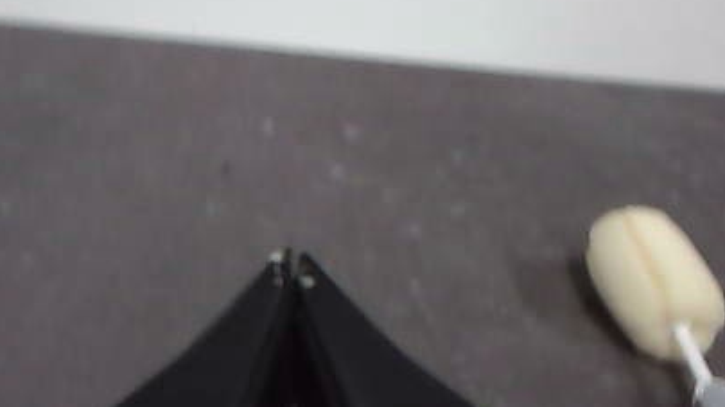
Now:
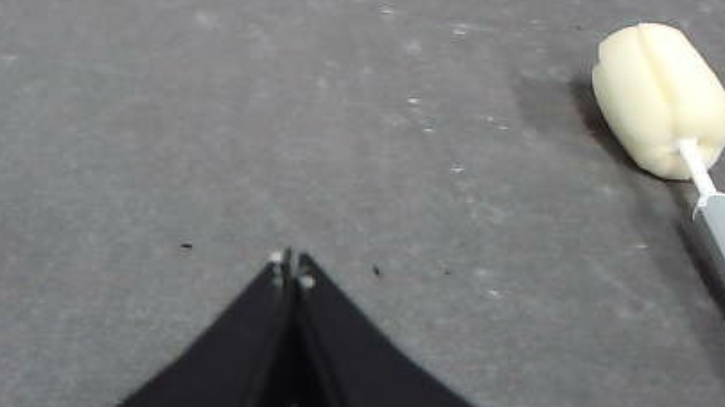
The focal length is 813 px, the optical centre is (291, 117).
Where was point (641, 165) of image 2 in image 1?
[639, 349]
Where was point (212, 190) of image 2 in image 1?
hidden
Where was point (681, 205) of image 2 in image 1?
[680, 392]
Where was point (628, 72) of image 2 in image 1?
[619, 257]
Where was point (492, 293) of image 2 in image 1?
out of view
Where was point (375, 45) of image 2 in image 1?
[376, 230]
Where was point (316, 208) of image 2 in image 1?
hidden
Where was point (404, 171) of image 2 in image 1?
hidden
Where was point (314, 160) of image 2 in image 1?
hidden
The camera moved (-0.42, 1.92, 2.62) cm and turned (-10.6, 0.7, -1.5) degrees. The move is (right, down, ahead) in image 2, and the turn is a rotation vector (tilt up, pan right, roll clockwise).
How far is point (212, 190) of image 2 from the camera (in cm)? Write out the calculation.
Match in image 1: hidden, so can't triangulate
Depth ~ 33.5 cm
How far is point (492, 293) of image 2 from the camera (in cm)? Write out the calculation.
Match in image 1: out of view, so can't triangulate
Depth ~ 30.9 cm
